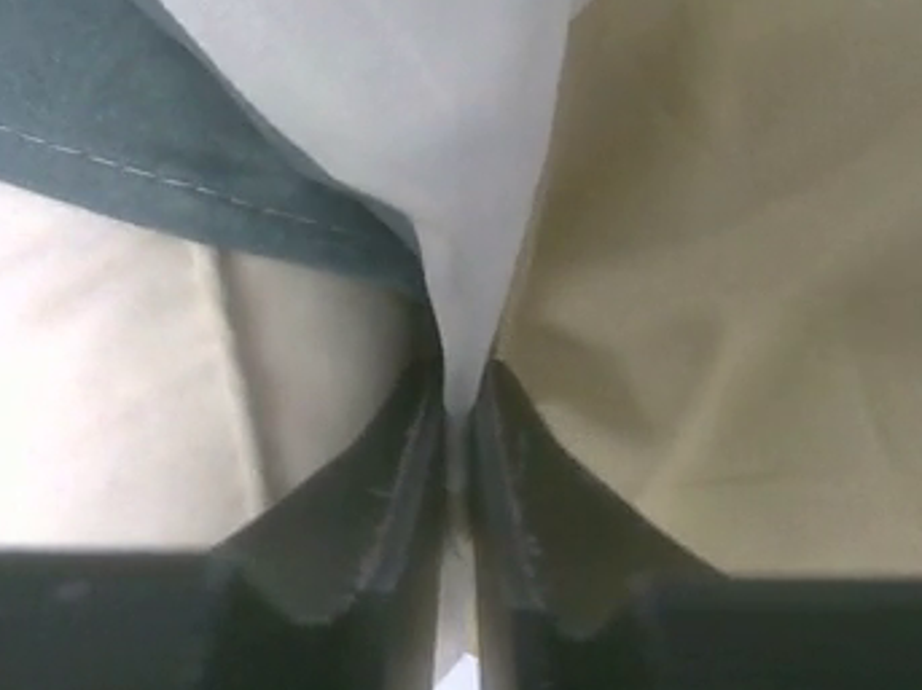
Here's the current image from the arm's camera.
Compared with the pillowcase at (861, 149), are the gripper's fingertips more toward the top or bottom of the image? bottom
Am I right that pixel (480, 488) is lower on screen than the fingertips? yes
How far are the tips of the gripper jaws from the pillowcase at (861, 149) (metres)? 0.065 m
